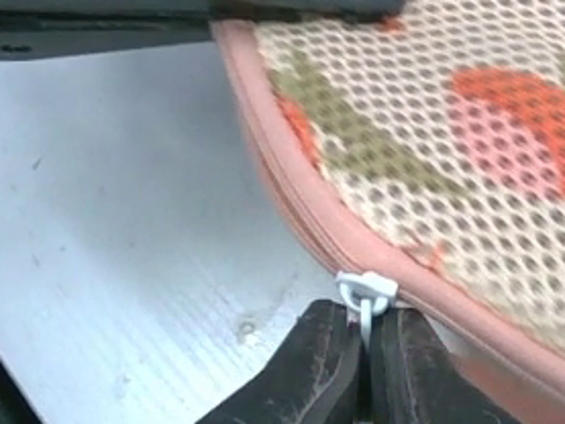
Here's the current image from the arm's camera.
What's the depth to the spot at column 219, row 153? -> 0.250 meters.
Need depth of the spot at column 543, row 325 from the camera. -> 0.123 meters.
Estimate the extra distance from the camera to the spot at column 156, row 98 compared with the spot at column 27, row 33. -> 0.091 meters.
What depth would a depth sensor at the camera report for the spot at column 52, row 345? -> 0.252 meters.
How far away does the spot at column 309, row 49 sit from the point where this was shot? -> 0.154 meters.
